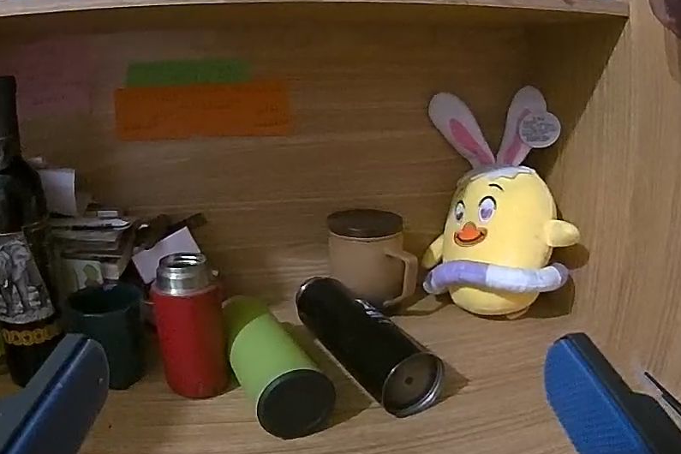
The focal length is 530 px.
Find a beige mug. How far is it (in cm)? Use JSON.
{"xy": [367, 255], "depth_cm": 58.5}
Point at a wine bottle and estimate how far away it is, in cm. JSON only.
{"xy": [10, 201], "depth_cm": 40.2}
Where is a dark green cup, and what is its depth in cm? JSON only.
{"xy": [115, 325], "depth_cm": 42.9}
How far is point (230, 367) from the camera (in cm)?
46.0
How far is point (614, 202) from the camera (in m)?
0.509
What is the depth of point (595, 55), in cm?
51.6
